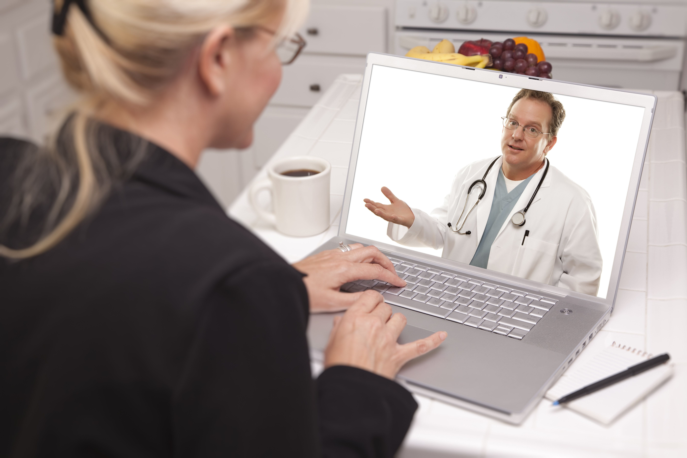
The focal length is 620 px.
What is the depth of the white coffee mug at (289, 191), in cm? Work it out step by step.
Edges: (249, 196), (329, 196)
Physical span: about 14.0 cm
Span in pixels = 329 - 249 = 80 px
Distance from the camera = focal length * physical span / span in pixels = 620 * 14.0 / 80 = 108.5 cm
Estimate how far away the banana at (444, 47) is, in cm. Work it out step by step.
Edges: (432, 51), (455, 51)
Physical span: about 4.9 cm
Span in pixels = 455 - 432 = 23 px
Distance from the camera = focal length * physical span / span in pixels = 620 * 4.9 / 23 = 132.1 cm
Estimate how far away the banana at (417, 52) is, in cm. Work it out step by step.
Edges: (405, 56), (426, 47)
Physical span: about 4.8 cm
Span in pixels = sqrt((426 - 405)^2 + (56 - 47)^2) = 23 px
Distance from the camera = focal length * physical span / span in pixels = 620 * 4.8 / 23 = 129.4 cm
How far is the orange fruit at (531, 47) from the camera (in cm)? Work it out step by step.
Edges: (515, 36), (544, 60)
Physical span: about 7.7 cm
Span in pixels = sqrt((544 - 515)^2 + (60 - 36)^2) = 38 px
Distance from the camera = focal length * physical span / span in pixels = 620 * 7.7 / 38 = 125.6 cm
